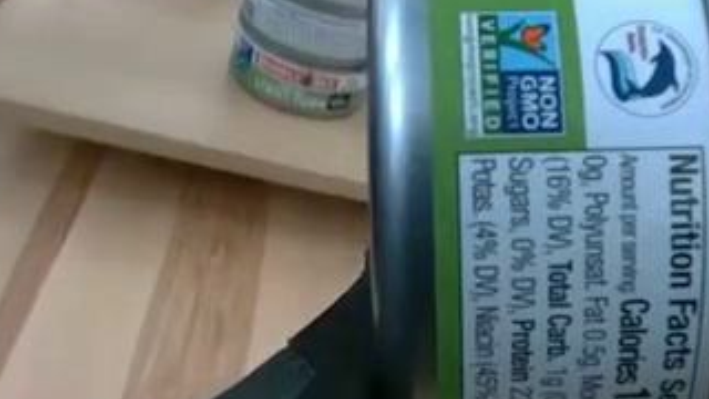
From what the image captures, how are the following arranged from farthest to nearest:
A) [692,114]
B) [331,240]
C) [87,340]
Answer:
[331,240]
[87,340]
[692,114]

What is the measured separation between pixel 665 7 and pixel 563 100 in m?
0.01

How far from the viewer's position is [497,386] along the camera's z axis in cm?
6.7

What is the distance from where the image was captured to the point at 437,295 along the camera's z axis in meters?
0.07

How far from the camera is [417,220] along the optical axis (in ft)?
0.21

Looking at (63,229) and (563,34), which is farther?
(63,229)

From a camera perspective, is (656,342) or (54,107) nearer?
(656,342)

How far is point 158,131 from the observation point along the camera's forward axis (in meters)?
0.36

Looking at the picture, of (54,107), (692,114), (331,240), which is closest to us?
(692,114)

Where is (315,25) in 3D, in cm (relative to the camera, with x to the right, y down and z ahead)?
(-1.9, -9.0, 37.3)

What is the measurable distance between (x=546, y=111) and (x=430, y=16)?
14 millimetres

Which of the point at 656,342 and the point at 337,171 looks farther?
the point at 337,171

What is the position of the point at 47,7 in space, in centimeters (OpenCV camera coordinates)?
(-17.1, -10.8, 42.3)

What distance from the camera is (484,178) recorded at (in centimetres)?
6.4

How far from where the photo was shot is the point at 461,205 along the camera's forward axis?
6.4cm

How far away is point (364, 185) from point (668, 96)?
32.1 cm

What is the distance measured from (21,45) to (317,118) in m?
0.15

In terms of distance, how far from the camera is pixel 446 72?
0.213ft

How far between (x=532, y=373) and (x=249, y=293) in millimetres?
302

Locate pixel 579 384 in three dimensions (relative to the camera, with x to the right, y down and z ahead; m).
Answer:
(0.021, 0.017, 0.065)

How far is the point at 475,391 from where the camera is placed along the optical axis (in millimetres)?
67

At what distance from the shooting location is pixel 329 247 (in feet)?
1.32

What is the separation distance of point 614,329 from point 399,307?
0.02 meters
